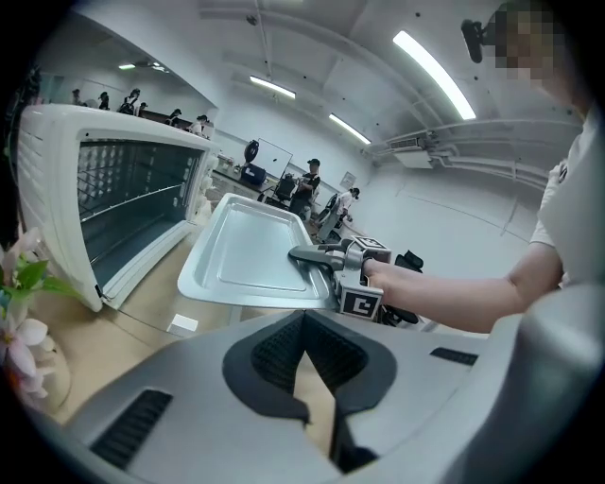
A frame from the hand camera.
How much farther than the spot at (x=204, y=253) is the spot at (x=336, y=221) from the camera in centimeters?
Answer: 324
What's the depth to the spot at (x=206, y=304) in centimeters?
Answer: 24
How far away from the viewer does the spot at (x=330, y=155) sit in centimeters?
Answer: 421
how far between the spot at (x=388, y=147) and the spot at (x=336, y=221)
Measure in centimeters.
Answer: 251
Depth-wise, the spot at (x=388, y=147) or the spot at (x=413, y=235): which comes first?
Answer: spot at (x=413, y=235)
